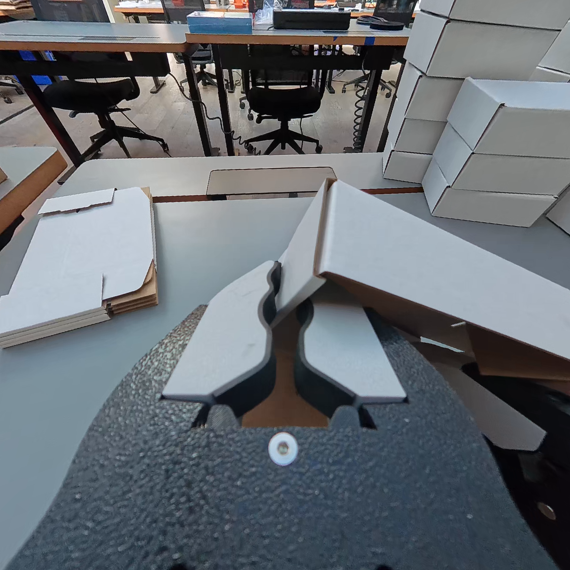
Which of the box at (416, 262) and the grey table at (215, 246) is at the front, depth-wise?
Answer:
The box
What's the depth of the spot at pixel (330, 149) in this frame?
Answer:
About 224.9 cm
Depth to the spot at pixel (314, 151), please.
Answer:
About 219.4 cm
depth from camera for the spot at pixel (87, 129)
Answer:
About 242.0 cm
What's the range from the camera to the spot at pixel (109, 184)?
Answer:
About 45.6 cm
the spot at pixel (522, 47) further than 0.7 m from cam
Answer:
Nope
